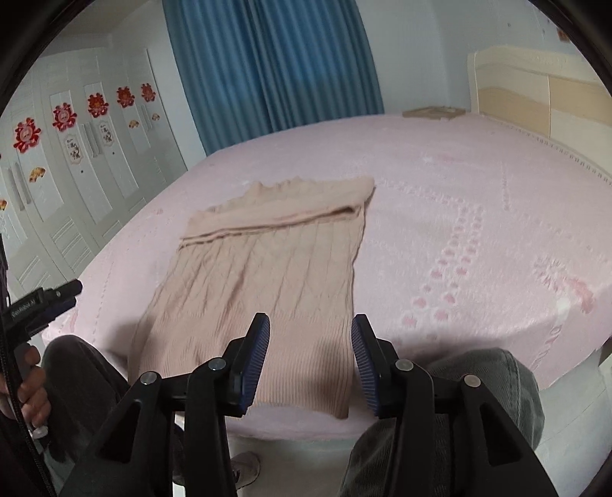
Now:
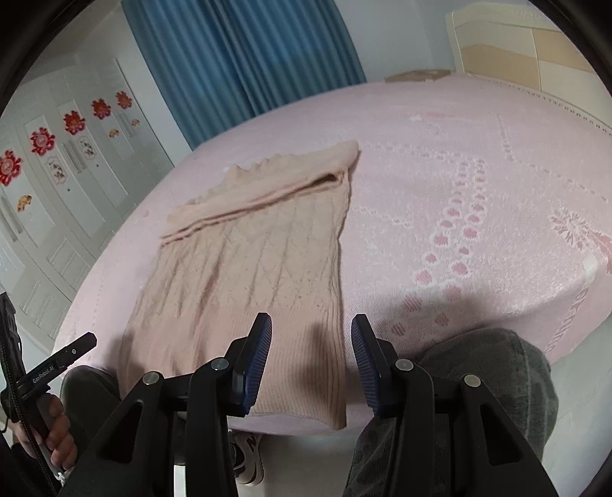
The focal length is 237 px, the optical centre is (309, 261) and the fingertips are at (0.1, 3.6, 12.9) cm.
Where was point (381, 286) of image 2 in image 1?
[385, 307]
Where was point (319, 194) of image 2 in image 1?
[337, 222]
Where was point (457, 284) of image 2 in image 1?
[446, 310]
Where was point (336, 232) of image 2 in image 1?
[352, 259]
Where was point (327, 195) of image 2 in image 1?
[344, 225]
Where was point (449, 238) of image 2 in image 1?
[443, 274]
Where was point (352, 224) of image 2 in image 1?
[364, 253]
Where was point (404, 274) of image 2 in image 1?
[405, 299]
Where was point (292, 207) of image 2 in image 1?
[313, 232]
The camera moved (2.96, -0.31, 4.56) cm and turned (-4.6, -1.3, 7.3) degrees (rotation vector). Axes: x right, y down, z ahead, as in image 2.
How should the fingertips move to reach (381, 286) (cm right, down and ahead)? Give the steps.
In image 1: (385, 307)
Lens distortion: too large to triangulate
Depth: about 19.1 cm
Right of the camera: about 6.0 cm
Down from the camera: about 2.1 cm
From the fingertips = (right, down, depth) - fingertips = (6.0, 2.1, 19.1) - (0.1, 3.6, 12.9) = (5.9, -1.5, 6.2) cm
Between the fingers? no
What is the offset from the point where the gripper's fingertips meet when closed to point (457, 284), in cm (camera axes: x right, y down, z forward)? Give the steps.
In image 1: (446, 310)
Lens distortion: too large to triangulate
Depth: about 16.4 cm
Right of the camera: about 11.9 cm
Down from the camera: about 1.9 cm
From the fingertips = (right, down, depth) - fingertips = (11.9, 1.9, 16.4) - (0.1, 3.6, 12.9) = (11.8, -1.7, 3.5) cm
Between the fingers? no
